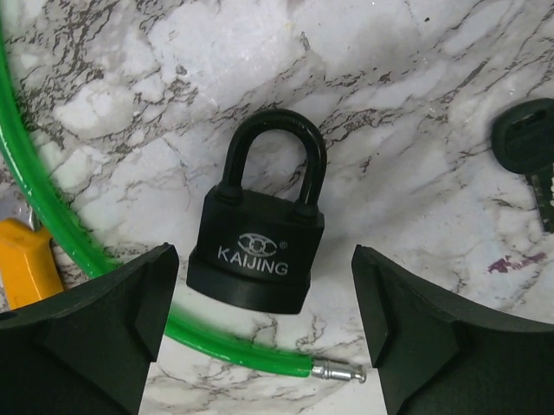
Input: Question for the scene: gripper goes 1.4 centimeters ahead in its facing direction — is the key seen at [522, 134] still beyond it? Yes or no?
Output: yes
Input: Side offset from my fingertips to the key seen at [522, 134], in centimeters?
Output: right: 10.2 centimeters
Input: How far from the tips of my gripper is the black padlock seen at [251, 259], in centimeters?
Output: 0.6 centimeters
